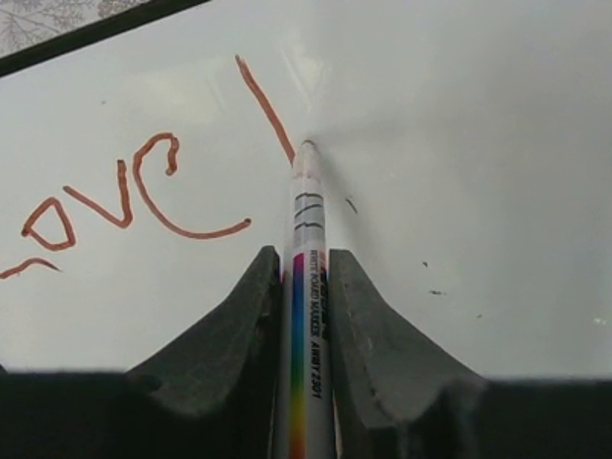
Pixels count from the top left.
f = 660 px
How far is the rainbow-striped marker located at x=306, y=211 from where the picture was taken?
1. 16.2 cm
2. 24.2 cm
1.
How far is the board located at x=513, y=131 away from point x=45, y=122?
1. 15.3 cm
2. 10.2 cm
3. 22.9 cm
1.
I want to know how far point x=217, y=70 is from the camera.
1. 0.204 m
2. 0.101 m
1.
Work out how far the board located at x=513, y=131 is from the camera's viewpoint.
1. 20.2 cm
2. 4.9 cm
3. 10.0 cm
1.
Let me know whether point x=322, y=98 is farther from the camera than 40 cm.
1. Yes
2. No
2.
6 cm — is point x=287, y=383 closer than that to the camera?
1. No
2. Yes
1.
